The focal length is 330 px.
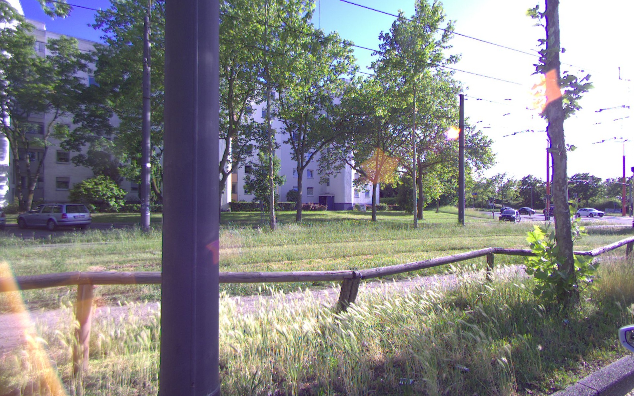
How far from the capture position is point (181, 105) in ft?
5.93

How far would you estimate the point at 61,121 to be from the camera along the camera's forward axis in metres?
34.8

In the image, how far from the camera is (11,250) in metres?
8.36

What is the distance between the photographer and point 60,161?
34700 millimetres

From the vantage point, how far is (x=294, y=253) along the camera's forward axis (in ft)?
27.6

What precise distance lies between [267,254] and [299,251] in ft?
3.12

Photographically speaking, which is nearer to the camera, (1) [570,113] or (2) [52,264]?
(1) [570,113]

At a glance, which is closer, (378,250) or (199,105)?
(199,105)

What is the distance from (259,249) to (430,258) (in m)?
4.40

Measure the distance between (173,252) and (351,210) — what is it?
36.1 m

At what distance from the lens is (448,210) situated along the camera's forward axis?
191ft

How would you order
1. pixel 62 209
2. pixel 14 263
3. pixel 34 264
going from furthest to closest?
1. pixel 62 209
2. pixel 14 263
3. pixel 34 264

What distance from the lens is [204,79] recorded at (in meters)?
1.90

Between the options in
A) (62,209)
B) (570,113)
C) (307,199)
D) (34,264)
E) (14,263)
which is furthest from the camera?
(307,199)

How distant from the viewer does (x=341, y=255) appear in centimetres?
867

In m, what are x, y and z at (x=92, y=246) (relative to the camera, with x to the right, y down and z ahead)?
(-6.42, 1.24, 9.22)

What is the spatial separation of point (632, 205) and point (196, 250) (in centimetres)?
2973

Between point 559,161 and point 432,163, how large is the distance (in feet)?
123

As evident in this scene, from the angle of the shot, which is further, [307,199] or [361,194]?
[361,194]

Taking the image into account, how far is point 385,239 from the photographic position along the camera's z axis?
41.6 ft

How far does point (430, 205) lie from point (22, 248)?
62.8 metres

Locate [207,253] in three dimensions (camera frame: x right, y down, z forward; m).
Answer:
(-2.68, 1.24, 7.83)

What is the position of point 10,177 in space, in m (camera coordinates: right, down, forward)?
(-29.75, -2.13, 31.27)
